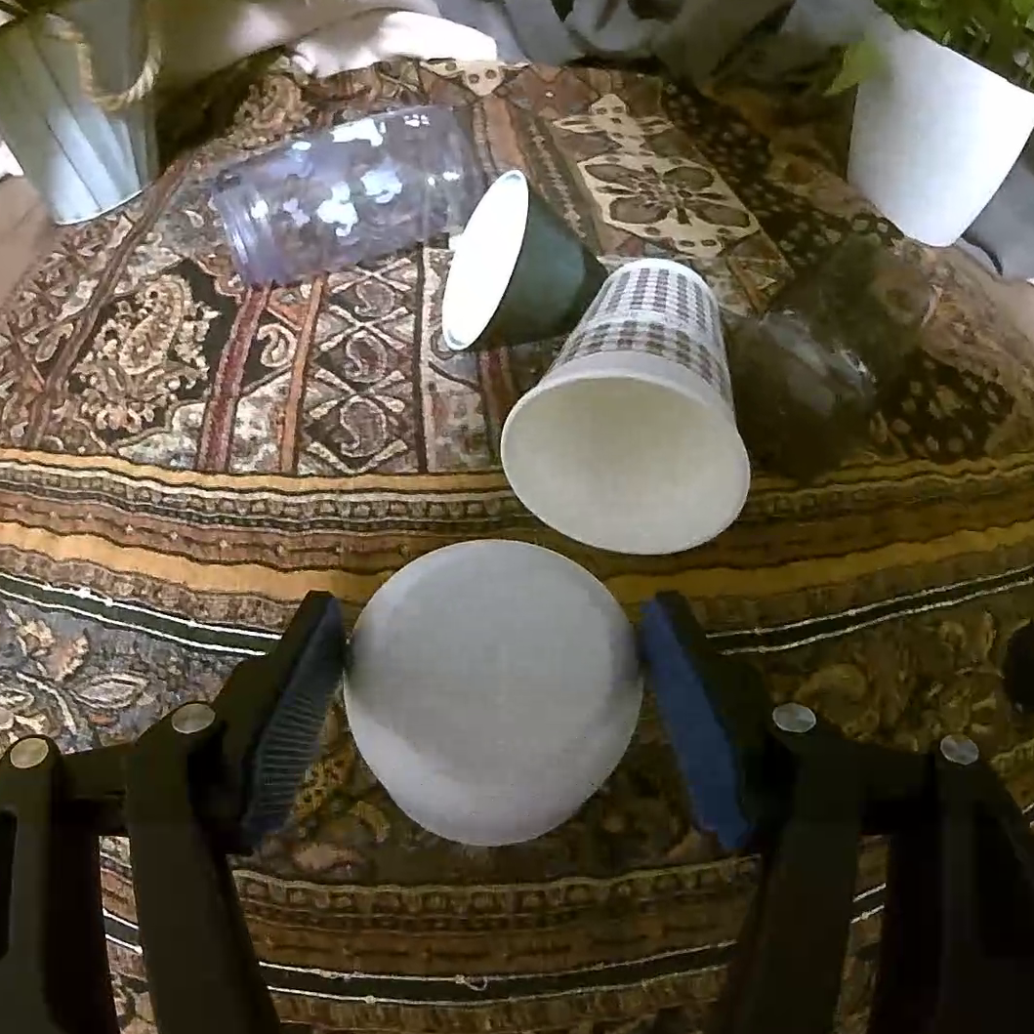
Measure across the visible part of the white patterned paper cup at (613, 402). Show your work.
Real size ≈ 8.5 cm
Endpoints: (594, 299), (642, 554)
Apparent size = sqrt((642 - 594)^2 + (554 - 299)^2) = 259 px
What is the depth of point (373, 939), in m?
0.120
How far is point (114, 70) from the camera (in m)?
0.267
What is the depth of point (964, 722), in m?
0.149
